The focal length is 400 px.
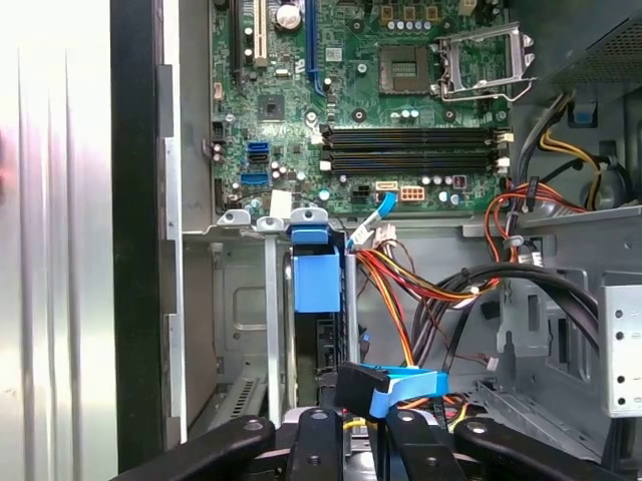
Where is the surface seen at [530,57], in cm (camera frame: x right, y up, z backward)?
(16.2, 14.6, -30.4)

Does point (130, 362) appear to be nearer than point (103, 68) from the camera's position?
Yes

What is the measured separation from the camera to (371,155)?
1.059 feet

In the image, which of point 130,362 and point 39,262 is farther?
point 39,262

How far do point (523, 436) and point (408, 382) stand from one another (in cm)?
4.6

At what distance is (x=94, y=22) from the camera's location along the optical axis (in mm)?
341

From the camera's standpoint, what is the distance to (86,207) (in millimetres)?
338

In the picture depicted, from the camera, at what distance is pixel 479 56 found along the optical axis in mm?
329

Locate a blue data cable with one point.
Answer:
(405, 386)

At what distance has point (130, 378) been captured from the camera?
0.163 m

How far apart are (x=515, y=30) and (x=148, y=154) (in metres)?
0.298

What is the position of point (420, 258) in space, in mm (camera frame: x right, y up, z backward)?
(85, -11, -338)

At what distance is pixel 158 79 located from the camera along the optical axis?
169 millimetres

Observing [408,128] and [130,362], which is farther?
[408,128]

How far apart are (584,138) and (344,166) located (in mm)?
215

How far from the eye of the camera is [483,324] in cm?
34.4

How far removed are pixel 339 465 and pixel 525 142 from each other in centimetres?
33.3

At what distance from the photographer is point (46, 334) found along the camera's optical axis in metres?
0.333
